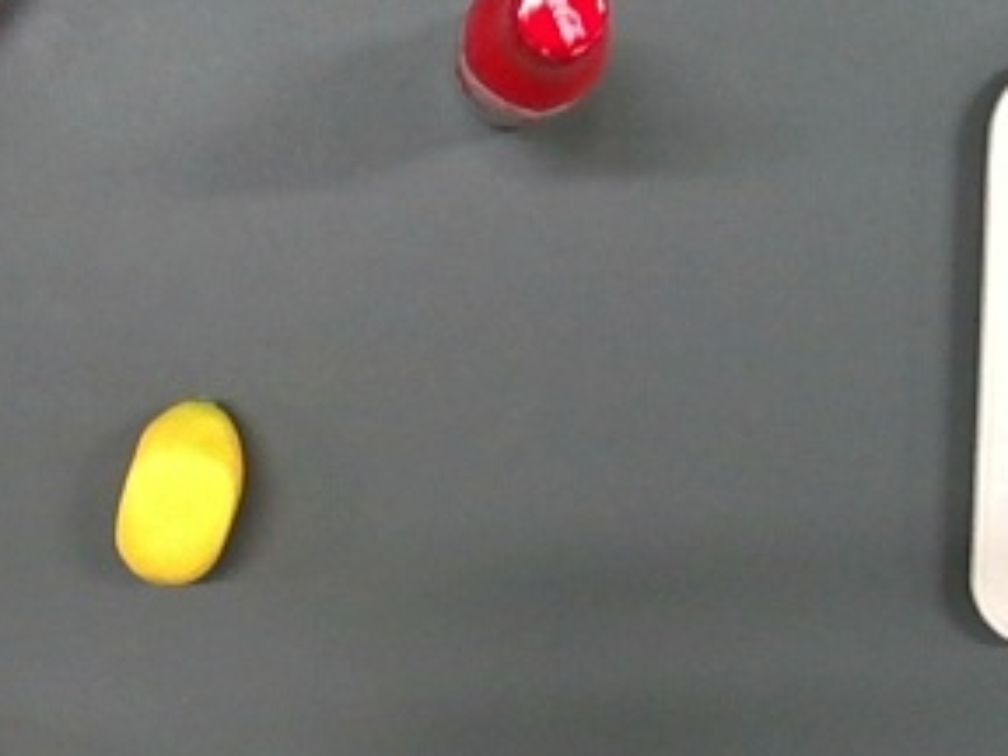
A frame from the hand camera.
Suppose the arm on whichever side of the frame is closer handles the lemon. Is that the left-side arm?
Yes.
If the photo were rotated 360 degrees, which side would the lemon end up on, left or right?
Left.
